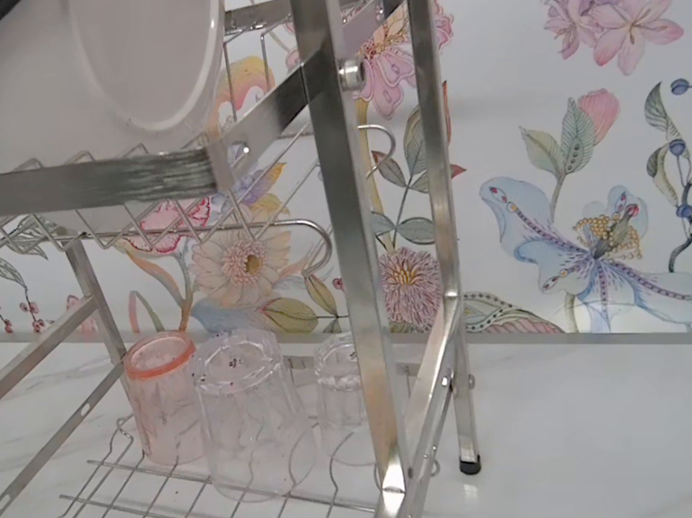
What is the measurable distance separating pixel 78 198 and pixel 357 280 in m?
0.11

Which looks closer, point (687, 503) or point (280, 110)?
point (280, 110)

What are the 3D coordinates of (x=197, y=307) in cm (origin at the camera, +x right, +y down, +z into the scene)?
(-19.2, 5.8, 73.8)

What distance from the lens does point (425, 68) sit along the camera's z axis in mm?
356

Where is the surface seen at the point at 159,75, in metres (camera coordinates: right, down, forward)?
(-0.080, -0.072, 0.251)

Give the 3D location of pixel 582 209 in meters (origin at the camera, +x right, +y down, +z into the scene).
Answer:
(0.212, -0.040, 0.596)

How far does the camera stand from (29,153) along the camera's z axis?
0.21m

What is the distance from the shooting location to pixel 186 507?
1.584ft

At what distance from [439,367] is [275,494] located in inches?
8.20

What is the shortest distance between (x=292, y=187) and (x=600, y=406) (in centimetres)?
35.0

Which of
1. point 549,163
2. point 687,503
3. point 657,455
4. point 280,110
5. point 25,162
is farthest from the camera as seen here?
point 549,163

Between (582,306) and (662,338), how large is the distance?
0.07 metres

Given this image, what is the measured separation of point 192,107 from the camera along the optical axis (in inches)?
10.67

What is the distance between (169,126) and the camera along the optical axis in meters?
0.26

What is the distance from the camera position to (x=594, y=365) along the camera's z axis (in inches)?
22.05

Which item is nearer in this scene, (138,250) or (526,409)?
(526,409)

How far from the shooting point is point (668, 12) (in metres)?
0.51

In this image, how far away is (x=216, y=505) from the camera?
47.9 centimetres

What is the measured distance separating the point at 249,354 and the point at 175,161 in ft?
0.90

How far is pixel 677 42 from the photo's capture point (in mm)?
519

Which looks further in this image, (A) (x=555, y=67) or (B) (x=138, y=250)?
(B) (x=138, y=250)

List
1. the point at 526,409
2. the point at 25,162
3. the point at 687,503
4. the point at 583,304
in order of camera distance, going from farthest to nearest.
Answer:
the point at 583,304, the point at 526,409, the point at 687,503, the point at 25,162

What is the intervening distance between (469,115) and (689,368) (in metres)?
0.27
